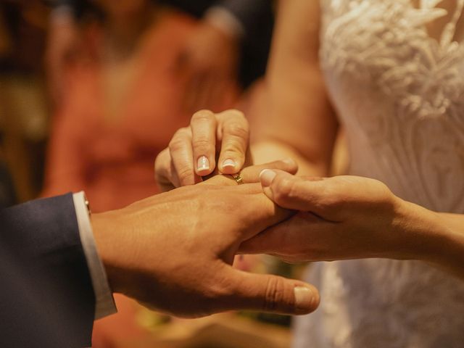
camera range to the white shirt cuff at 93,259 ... 59.8 centimetres
